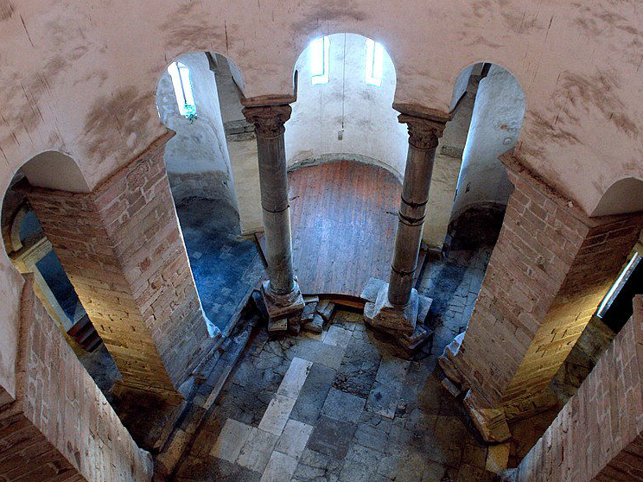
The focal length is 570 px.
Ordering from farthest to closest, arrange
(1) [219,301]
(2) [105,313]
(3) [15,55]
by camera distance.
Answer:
1. (1) [219,301]
2. (2) [105,313]
3. (3) [15,55]

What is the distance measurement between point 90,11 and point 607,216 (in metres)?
4.87

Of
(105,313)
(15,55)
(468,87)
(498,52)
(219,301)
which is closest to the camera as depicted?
(15,55)

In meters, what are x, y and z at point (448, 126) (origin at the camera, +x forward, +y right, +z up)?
(8.57, 1.91, 1.71)

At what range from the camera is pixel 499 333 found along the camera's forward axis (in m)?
7.12

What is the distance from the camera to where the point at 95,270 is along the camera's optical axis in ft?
20.7

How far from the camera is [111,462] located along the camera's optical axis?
594cm

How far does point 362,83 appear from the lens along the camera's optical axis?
11.0m

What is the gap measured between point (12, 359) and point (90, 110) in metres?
2.24

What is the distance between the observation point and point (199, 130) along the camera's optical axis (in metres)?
10.4

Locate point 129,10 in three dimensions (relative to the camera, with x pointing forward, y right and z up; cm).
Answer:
(503, -168, 201)

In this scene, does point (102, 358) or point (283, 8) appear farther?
point (102, 358)

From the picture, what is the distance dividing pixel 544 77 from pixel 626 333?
2.37 metres

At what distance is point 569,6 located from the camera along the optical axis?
465 centimetres

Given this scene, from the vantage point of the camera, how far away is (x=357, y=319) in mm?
9485

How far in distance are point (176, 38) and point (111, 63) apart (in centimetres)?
69

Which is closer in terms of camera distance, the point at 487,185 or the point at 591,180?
the point at 591,180

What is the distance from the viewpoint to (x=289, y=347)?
902 centimetres

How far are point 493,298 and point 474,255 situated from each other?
3705 mm

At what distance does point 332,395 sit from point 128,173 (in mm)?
4478

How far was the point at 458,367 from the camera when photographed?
824cm

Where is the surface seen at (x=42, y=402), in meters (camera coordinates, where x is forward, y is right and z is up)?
(4.66, -2.25, -1.31)

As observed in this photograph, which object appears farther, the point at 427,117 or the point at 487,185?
the point at 487,185
